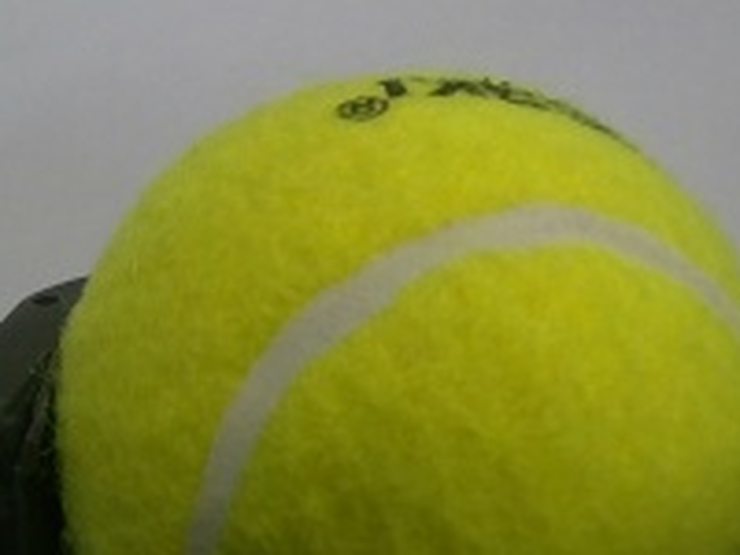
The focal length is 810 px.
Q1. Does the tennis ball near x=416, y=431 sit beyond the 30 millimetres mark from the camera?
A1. yes

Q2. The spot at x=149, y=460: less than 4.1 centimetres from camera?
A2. no

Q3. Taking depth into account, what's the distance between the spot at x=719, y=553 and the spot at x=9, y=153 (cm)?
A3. Roughly 22.0 centimetres.

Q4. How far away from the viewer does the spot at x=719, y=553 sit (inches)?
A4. The spot at x=719, y=553 sits about 2.4 inches away.

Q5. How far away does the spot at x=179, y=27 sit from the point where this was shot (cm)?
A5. 26.4 centimetres, roughly.

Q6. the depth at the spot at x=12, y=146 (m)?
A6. The camera is 0.230 metres from the spot at x=12, y=146.

